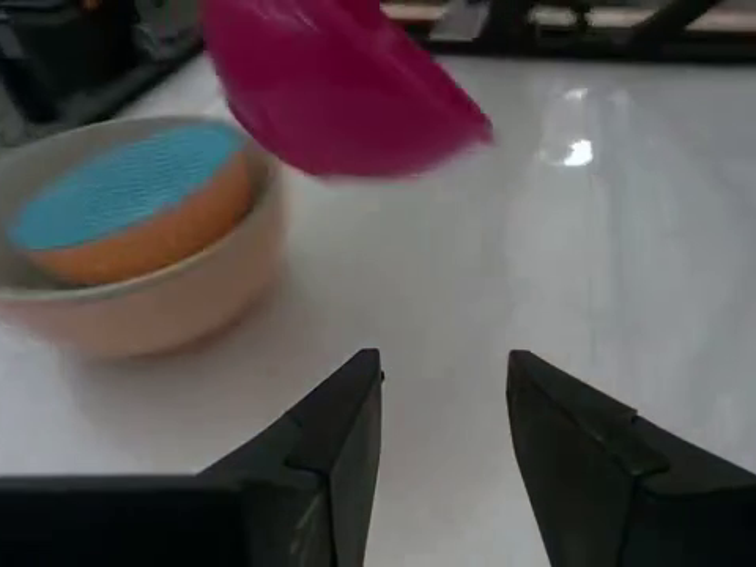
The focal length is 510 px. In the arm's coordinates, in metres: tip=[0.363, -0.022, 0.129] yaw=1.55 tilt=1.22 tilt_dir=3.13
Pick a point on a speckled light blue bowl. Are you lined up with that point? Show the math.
Speckled light blue bowl: pixel (122, 186)
Going straight down, the gripper lands: below the picture
Error right in the picture ~ -0.161 m
Error up in the picture ~ 0.164 m
Picture right, in the arm's axes = (cos(yaw), sin(yaw)) = (cos(1.55), sin(1.55)) = (0.021, 1.000)
Picture up, in the arm's axes = (-sin(yaw), cos(yaw)) = (-1.000, 0.021)
Move = error right * picture right + error up * picture up = -0.161 * (0.021, 1.000) + 0.164 * (-1.000, 0.021) = (-0.167, -0.158) m
Goal = tip + move = (0.363, -0.022) + (-0.167, -0.158) = (0.196, -0.180) m
Length of the move = sqrt((-0.167)**2 + (-0.158)**2) = 0.230 m
Lined up (within 0.02 m)? 0.230 >= 0.02, so no
